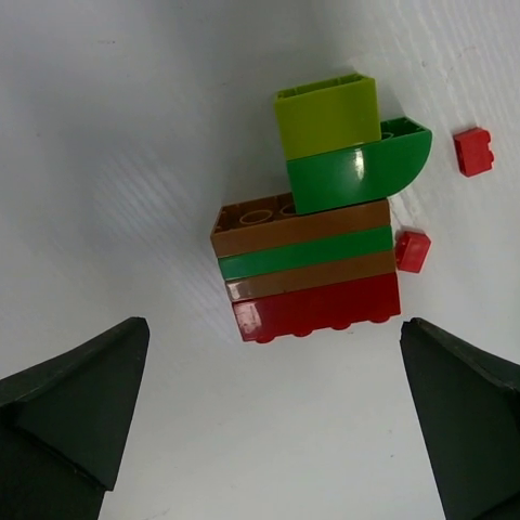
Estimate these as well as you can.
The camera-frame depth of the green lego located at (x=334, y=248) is 15.2 cm.
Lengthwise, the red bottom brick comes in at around 6.2 cm.
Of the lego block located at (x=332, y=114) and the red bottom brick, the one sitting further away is the red bottom brick.
